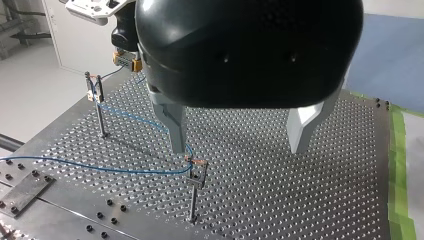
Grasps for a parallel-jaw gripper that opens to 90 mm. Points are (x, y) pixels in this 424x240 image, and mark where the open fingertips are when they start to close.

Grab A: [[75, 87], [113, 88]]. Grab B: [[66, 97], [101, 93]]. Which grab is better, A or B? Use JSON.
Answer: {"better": "A", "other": "slips"}

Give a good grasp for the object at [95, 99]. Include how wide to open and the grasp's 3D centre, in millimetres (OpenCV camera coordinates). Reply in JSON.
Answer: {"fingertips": [[84, 90], [103, 84]], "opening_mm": 40, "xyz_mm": [-250, -82, 635]}

